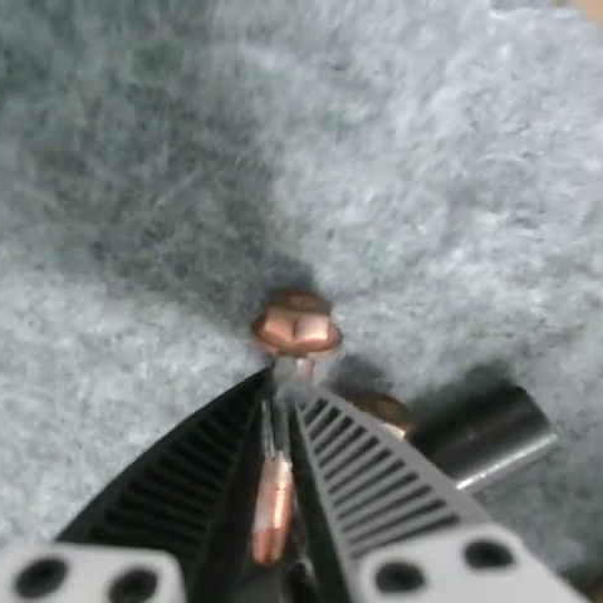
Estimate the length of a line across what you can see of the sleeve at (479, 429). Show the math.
Actual span ≈ 2.0 cm
Edges: (464, 400), (504, 475)
Span in the image = √((504 − 464)² + (475 − 400)²) = 85 px
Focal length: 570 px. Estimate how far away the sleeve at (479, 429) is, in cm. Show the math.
Distance = focal length × actual span / span in the image = 570 × 2.0 / 85 = 13.4 cm
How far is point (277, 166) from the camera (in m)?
0.123
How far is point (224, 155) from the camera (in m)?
0.121
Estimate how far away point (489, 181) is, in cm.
12.7
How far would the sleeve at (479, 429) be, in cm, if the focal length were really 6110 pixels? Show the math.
Distance = focal length × actual span / span in the image = 6110 × 2.0 / 85 = 143.8 cm
